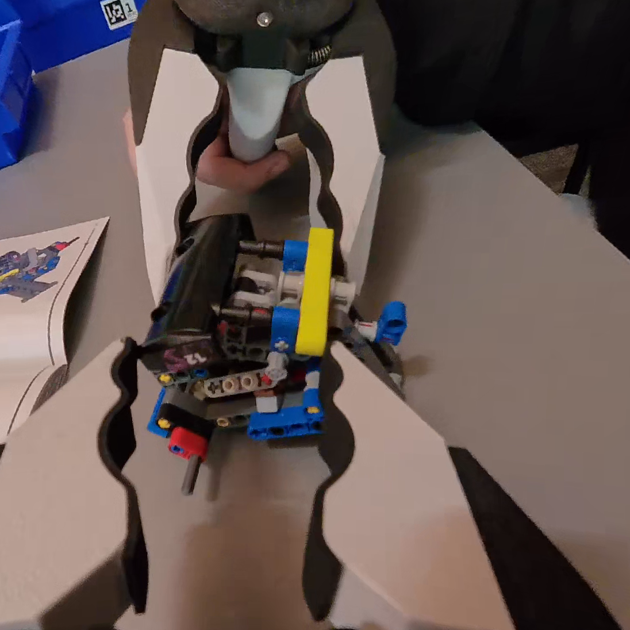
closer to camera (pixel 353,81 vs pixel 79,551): pixel 79,551
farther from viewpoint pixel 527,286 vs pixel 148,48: pixel 527,286
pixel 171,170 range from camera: 7.1 inches
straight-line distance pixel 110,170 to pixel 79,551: 13.9 inches
